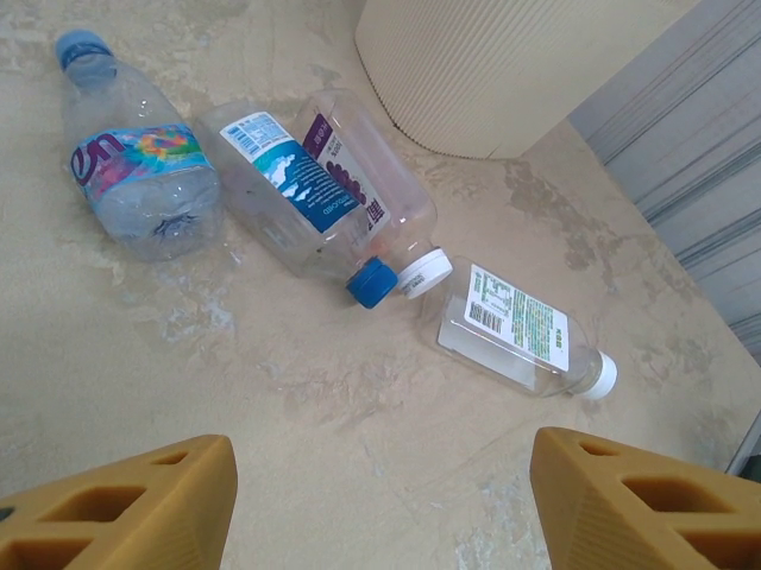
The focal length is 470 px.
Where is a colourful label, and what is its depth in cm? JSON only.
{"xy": [114, 157], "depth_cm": 24.4}
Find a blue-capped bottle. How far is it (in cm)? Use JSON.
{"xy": [278, 192], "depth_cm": 28.1}
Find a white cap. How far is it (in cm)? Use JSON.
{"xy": [432, 267], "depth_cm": 31.1}
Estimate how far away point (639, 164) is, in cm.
66.6
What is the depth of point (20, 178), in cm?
26.6
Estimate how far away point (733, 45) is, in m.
0.56
